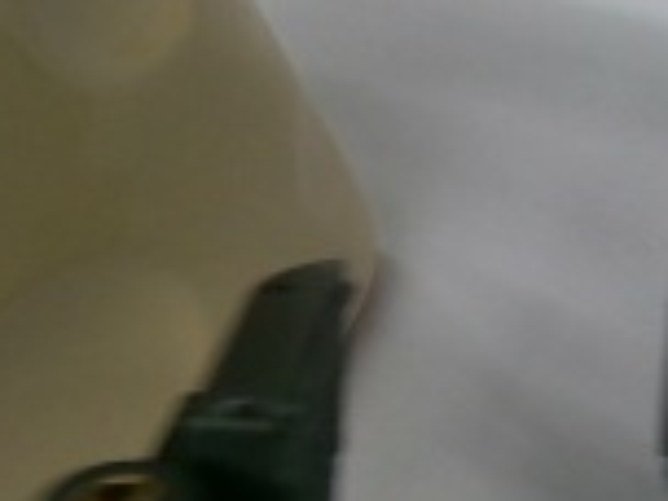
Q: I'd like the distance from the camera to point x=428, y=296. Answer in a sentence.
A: The depth is 15.2 cm.
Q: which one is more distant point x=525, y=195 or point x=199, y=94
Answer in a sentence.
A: Point x=525, y=195, it's more distant.
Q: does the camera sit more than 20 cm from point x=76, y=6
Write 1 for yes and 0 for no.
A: 0
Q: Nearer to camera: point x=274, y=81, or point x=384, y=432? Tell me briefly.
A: Going with point x=274, y=81.
